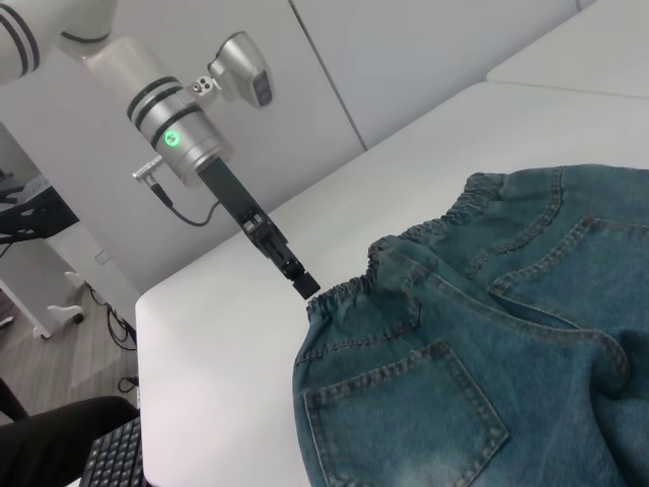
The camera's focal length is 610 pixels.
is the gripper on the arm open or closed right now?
Looks closed
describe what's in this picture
A white and silver robot arm with a black gripper reaches toward the elastic waist of a blue denim garment lying on a white table.
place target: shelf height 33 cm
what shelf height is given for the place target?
33 cm
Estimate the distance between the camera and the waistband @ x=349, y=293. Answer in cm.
I'd estimate 55 cm.
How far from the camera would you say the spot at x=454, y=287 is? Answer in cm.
47 cm from the camera.
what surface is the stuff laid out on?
A white tabletop
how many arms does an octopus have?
Eight
